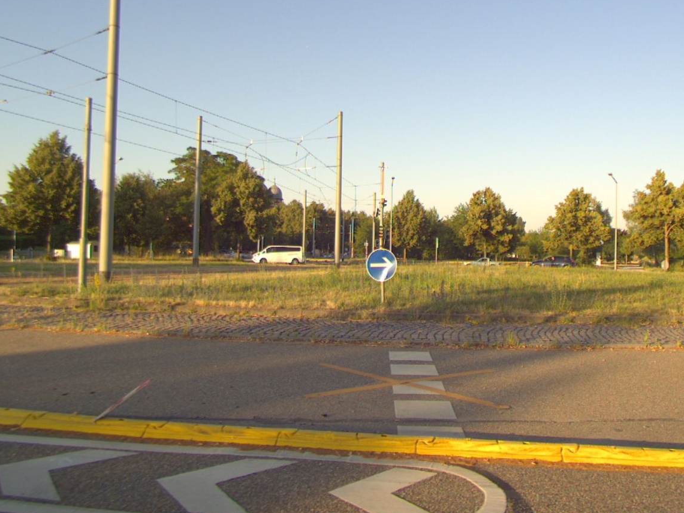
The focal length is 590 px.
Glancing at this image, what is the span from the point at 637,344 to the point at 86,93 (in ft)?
38.0

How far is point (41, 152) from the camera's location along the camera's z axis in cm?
5761

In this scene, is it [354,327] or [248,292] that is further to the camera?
[248,292]

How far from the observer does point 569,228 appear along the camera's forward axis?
66222 millimetres

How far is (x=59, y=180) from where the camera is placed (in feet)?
188

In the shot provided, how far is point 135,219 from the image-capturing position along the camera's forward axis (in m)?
65.8

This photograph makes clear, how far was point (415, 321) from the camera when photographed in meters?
9.29

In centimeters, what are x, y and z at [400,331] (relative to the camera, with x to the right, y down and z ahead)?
(85, 104, 857)

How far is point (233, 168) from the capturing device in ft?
242

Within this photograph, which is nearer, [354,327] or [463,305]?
[354,327]

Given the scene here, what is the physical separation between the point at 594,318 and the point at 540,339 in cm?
247

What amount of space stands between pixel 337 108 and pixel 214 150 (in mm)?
46587

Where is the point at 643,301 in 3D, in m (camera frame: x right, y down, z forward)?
(5.99, 0.85, 11.43)

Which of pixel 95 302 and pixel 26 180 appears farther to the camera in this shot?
pixel 26 180

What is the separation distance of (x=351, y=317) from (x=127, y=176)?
226ft

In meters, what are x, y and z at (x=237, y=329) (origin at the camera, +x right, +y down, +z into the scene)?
(-1.48, 1.00, 8.59)

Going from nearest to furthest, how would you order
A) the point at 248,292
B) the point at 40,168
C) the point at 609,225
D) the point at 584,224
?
the point at 248,292 < the point at 40,168 < the point at 584,224 < the point at 609,225

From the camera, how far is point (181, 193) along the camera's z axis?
75.6 metres

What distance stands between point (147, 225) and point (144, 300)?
187 feet

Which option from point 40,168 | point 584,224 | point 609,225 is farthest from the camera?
point 609,225

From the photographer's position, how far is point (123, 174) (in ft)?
241

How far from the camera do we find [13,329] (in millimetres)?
8881

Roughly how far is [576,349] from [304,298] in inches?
203
